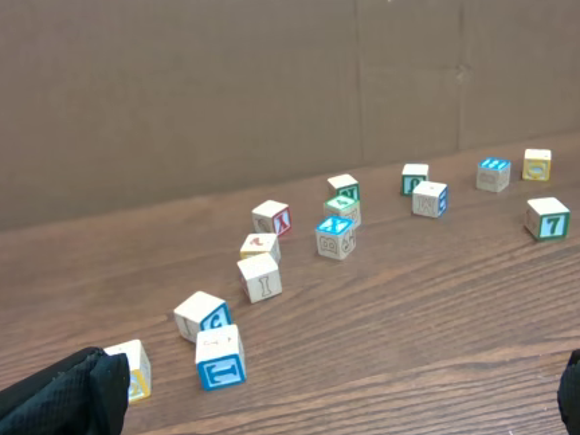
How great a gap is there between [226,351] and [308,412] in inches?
2.73

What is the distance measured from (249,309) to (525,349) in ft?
0.739

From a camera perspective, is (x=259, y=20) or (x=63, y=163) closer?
(x=259, y=20)

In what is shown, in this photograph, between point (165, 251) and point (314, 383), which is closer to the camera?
point (314, 383)

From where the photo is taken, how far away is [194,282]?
441mm

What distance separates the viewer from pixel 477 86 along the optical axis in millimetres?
609

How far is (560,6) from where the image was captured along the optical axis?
1.867ft

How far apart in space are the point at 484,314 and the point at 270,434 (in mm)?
188

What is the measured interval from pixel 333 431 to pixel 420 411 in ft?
0.188

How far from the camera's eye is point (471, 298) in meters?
0.356

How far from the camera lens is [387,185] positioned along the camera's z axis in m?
0.569

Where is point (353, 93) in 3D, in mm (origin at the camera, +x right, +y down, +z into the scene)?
(89, -171, 598)

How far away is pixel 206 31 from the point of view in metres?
0.552

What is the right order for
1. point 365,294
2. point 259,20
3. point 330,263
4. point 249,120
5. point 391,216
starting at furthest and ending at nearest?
1. point 249,120
2. point 259,20
3. point 391,216
4. point 330,263
5. point 365,294

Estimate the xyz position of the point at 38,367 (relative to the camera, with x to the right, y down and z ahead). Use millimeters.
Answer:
(-203, 122, 368)

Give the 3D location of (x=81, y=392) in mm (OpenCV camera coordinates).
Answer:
(-40, 34, 87)

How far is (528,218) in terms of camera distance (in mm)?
427

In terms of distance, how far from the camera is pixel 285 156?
0.631 meters

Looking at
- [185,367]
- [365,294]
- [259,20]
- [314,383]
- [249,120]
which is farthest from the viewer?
[249,120]

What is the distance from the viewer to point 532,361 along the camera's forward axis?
290mm

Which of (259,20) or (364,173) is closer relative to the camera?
(259,20)

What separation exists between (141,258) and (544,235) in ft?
1.399

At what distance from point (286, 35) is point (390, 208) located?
0.846 feet
